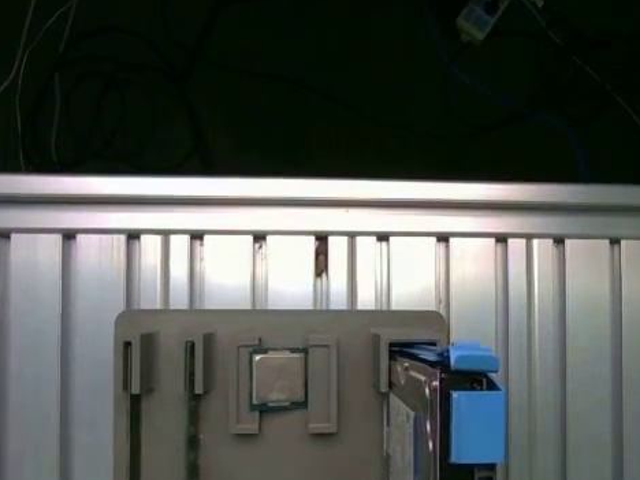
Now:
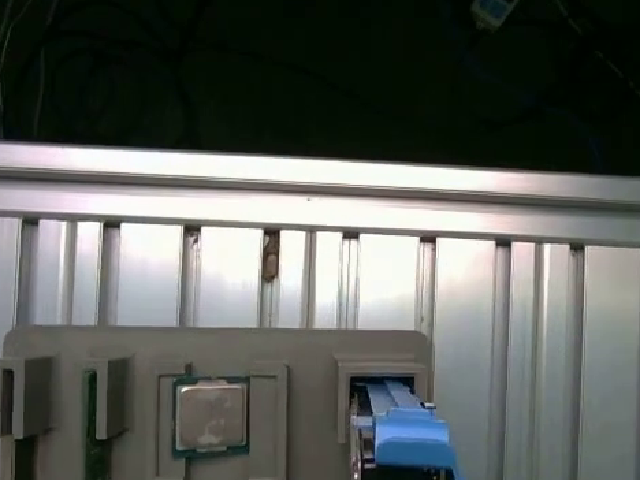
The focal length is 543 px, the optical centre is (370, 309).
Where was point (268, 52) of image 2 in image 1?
[270, 70]
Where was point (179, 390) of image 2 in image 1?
[254, 357]
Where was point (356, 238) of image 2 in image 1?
[386, 240]
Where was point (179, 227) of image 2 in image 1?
[250, 236]
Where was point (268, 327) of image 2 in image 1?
[322, 309]
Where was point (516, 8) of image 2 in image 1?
[498, 21]
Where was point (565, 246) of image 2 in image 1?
[549, 241]
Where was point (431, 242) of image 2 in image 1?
[445, 241]
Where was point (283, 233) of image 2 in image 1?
[330, 238]
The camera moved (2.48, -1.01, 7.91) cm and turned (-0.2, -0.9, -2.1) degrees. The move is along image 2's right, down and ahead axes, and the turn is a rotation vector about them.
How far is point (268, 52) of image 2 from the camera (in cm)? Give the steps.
In image 1: (270, 70)
Lens distortion: small
With the camera's turn undone = (270, 70) rotated by (0.2, 0.9, 2.1) degrees = (287, 65)
Parallax in x = 287 - 268 = 19 px
Pixels from centre = 287 - 370 = -83 px
Depth = (focal length * move right - pixels from centre * move ahead) / parallax = (543 * 2.48 - (-83) * 7.91) / 19 = (1346.64 - (-656.53)) / 19 = 2003.17 / 19 = 105.4 cm
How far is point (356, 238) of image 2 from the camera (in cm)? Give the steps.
In image 1: (386, 240)
Lens distortion: small
With the camera's turn undone = (386, 240) rotated by (0.2, 0.9, 2.1) degrees = (397, 239)
Parallax in x = 397 - 356 = 41 px
Pixels from centre = 397 - 370 = 27 px
Depth = (focal length * move right - pixels from centre * move ahead) / parallax = (543 * 2.48 - 27 * 7.91) / 41 = (1346.64 - 213.57) / 41 = 1133.07 / 41 = 27.6 cm
